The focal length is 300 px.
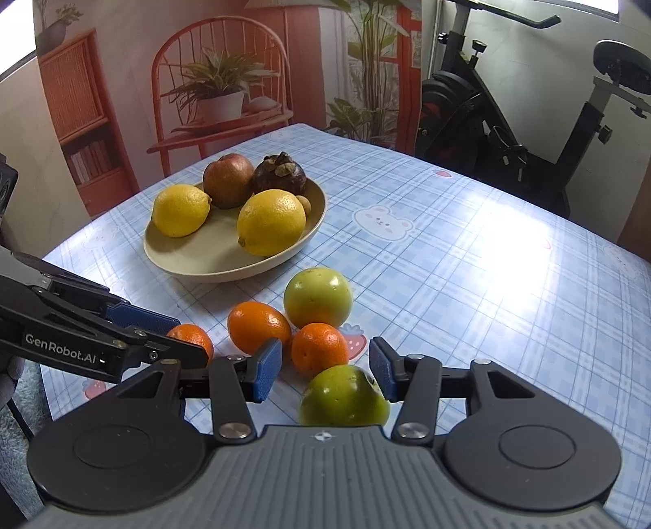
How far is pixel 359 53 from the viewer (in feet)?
2.645

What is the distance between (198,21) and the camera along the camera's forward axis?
0.571m

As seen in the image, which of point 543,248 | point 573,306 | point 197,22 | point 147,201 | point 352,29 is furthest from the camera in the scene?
point 352,29

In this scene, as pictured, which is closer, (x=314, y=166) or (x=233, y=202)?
(x=233, y=202)

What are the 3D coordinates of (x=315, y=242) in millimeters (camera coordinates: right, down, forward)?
(-6, -26, 296)

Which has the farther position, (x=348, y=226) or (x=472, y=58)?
(x=472, y=58)

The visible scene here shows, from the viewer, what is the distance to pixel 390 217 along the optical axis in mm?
321

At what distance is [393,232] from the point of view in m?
0.301

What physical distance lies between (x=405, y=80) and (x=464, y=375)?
1.113 m

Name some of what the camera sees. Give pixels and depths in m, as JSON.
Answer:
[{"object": "green fruit", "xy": [344, 397], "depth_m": 0.118}]

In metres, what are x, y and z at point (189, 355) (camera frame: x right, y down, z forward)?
(-0.077, 0.051, 0.160)

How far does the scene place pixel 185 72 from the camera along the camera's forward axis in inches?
25.87

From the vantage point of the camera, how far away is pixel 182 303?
246 mm

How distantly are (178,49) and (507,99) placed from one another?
48.35 inches

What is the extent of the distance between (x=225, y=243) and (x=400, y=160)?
29.8 centimetres

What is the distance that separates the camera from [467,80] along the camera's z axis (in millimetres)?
845

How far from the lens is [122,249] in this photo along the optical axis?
31.3 cm

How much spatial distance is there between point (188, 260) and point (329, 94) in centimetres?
82.7
